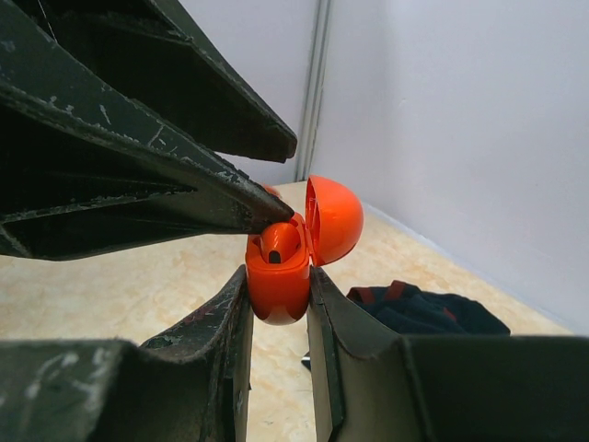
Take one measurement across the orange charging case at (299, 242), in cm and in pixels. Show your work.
Actual span: about 4.9 cm
Edges: (252, 307), (342, 186)
Span in the image = sqrt((342 - 252)^2 + (307 - 186)^2) = 151 px
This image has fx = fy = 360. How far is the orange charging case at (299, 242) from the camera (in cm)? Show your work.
Depth = focal length * actual span / span in the image = 360 * 4.9 / 151 = 11.7 cm
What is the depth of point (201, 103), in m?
0.12
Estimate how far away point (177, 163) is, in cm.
8.9
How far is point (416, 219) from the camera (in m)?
0.76
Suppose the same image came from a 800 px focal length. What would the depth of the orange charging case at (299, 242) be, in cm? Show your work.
Depth = focal length * actual span / span in the image = 800 * 4.9 / 151 = 26.0 cm
